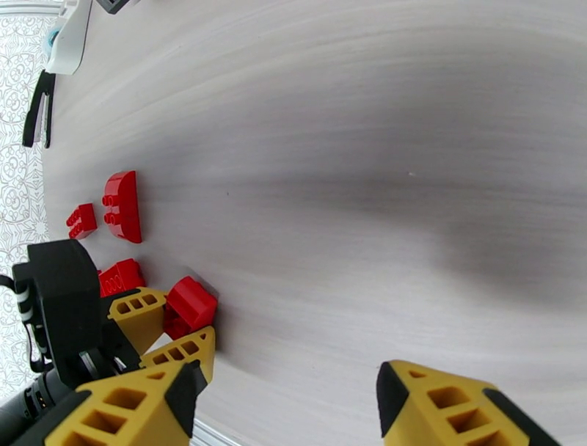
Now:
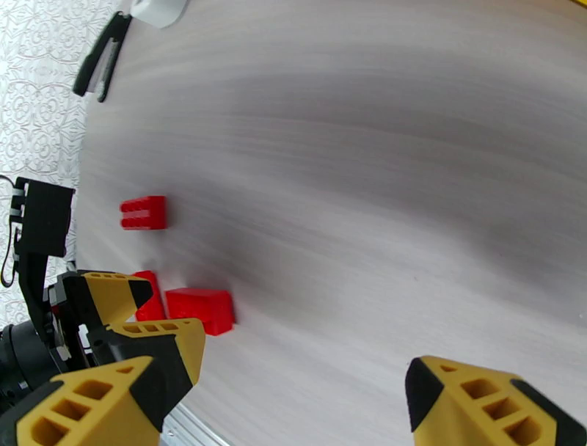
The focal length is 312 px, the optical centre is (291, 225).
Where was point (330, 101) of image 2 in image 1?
[157, 85]
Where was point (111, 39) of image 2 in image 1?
[43, 94]
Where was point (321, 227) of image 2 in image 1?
[167, 178]
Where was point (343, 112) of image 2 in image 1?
[164, 88]
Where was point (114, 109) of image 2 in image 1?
[59, 147]
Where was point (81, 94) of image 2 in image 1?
[30, 146]
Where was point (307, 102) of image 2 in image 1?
[146, 92]
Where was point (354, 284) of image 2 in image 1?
[195, 214]
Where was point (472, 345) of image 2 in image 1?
[294, 238]
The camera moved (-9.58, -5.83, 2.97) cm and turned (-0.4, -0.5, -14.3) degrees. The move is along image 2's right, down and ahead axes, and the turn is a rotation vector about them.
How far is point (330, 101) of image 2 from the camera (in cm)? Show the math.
Match in image 1: (157, 85)
Lens distortion: too large to triangulate
Depth: about 17.6 cm
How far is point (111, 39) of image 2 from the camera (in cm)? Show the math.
Match in image 1: (43, 94)
Lens distortion: too large to triangulate
Depth: about 34.2 cm
